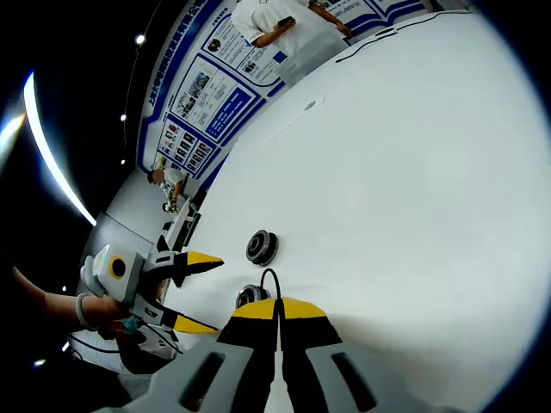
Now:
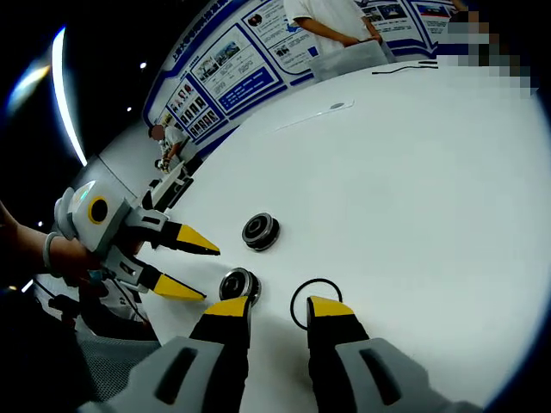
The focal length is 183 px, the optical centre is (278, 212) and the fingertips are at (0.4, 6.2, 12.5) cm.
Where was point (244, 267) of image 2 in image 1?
[252, 283]
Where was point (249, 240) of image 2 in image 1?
[252, 258]
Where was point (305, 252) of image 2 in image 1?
[302, 258]
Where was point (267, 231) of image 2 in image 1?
[265, 245]
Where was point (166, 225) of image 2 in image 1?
[176, 258]
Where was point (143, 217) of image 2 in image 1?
[156, 260]
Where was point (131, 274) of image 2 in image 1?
[155, 317]
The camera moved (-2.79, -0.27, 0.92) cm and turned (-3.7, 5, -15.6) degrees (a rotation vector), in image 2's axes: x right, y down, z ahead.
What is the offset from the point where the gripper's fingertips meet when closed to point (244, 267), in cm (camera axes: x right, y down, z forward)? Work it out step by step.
In image 1: (252, 283)
Lens distortion: small
Without the rotation = (252, 283) rotated by (3.7, -5, 15.6) degrees = (220, 259)
Disparity in x = 220 - 244 = -24 px
Pixels from centre = 220 - 278 = -58 px
Depth = (focal length * move right - pixels from centre * move ahead) / disparity = (183 * (-2.79) - (-58) * 0.92) / (-24) = (-510.57 - (-53.36)) / (-24) = -457.21 / (-24) = 19.1 cm
Right of the camera: about -3.8 cm
Down from the camera: about 6.0 cm
Offset = (right, down, depth) - fingertips = (-3.8, 6.0, 19.1) - (0.4, 6.2, 12.5) = (-4.2, -0.2, 6.6) cm
Would closing now pinch that exact spot? no
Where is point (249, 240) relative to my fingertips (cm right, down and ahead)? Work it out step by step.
In image 1: (252, 258)
Lens distortion: small
Without the rotation = (252, 258) rotated by (3.7, -5, 15.6) degrees = (226, 236)
Disparity in x = 226 - 249 = -23 px
Pixels from centre = 226 - 278 = -52 px
Depth = (focal length * move right - pixels from centre * move ahead) / disparity = (183 * (-2.79) - (-52) * 0.92) / (-23) = (-510.57 - (-47.84)) / (-23) = -462.73 / (-23) = 20.1 cm
Right of the camera = (x - centre x) * depth / focal length = (249 - 278) * 20.1 / 183 = -3.2 cm
Down from the camera = (y - centre y) * depth / focal length = (240 - 212) * 20.1 / 183 = 3.1 cm
Offset = (right, down, depth) - fingertips = (-3.2, 3.1, 20.1) - (0.4, 6.2, 12.5) = (-3.6, -3.1, 7.6) cm
Would closing now pinch that exact spot? no
